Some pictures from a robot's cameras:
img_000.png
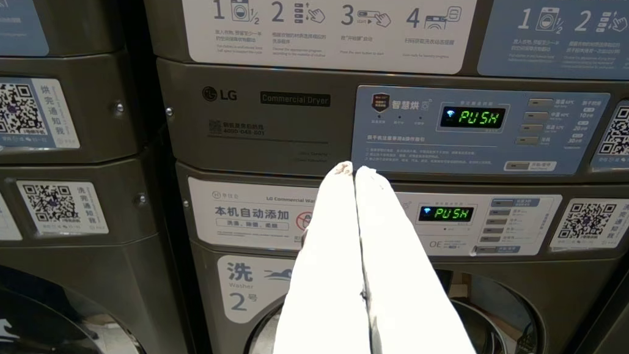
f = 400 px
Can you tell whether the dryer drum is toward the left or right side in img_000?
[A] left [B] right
[A]
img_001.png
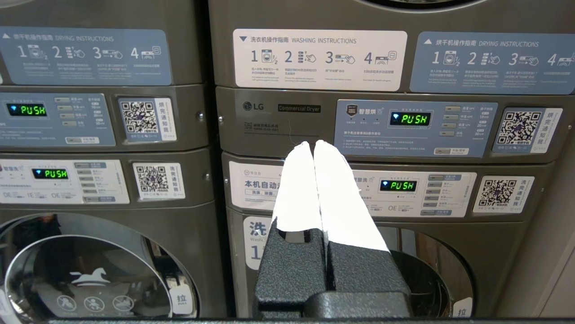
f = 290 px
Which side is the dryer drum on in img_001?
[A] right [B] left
[B]
